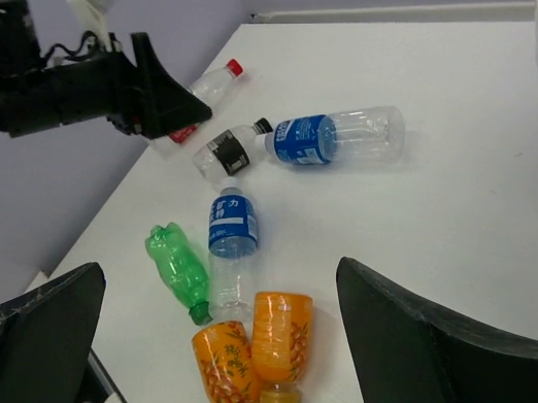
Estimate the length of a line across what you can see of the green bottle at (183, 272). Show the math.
Actual span ≈ 5.6 cm
Endpoints: (165, 283), (201, 263)
Span in pixels = √((201 - 165)² + (283 - 263)²) = 41 px
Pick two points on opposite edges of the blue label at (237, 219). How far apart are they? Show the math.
Actual span ≈ 6.0 cm
Endpoints: (209, 221), (255, 219)
Span in pixels = √((255 - 209)² + (221 - 219)²) = 46 px
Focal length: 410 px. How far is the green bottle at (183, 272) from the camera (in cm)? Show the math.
Depth = focal length × actual span / span in pixels = 410 × 5.6 / 41 = 56.0 cm
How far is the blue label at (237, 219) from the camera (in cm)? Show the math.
Depth = focal length × actual span / span in pixels = 410 × 6.0 / 46 = 53.5 cm
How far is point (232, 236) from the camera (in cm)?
52.2
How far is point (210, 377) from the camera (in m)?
0.424
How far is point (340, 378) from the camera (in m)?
0.412
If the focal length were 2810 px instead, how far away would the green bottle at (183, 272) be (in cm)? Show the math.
Depth = focal length × actual span / span in pixels = 2810 × 5.6 / 41 = 383.8 cm
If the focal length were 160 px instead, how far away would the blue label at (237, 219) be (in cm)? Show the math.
Depth = focal length × actual span / span in pixels = 160 × 6.0 / 46 = 20.9 cm
